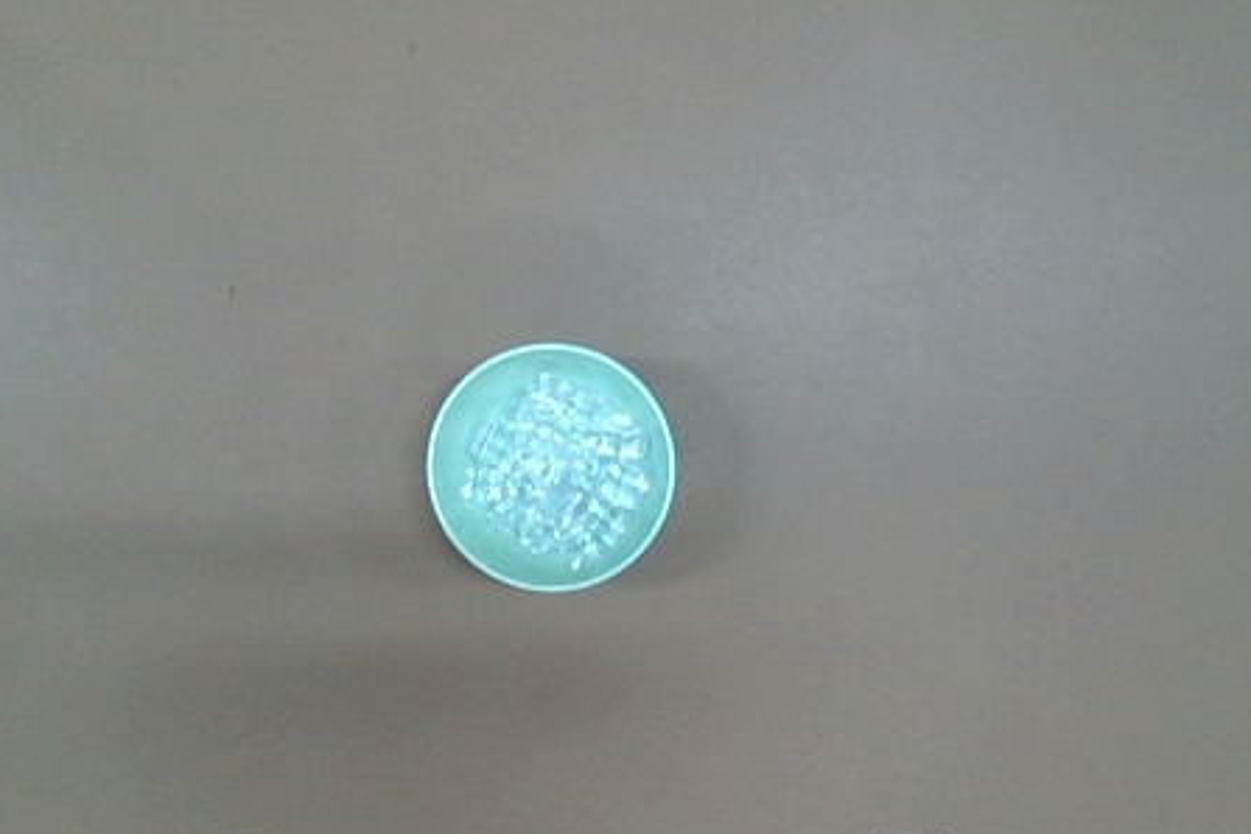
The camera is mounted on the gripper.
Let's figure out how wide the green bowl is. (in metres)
0.135
